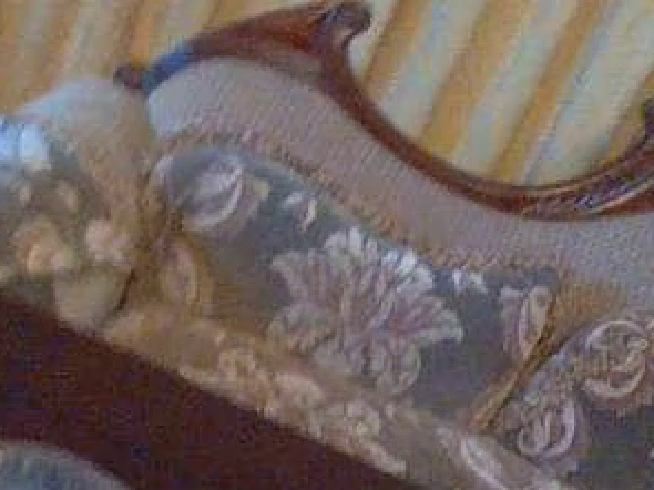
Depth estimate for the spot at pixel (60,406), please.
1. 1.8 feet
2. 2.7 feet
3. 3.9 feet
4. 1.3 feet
4

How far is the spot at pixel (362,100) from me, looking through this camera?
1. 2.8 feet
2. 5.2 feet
2

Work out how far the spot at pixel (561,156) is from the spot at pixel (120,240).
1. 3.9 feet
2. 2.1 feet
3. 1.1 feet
1

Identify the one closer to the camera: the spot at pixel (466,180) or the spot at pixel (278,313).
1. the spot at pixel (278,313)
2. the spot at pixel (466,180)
1

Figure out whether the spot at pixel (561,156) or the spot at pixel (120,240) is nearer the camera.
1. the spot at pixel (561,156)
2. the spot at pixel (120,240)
2

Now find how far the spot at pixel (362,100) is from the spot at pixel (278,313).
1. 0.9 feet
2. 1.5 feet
2

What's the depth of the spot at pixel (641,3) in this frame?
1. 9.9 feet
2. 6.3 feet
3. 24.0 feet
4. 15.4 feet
2

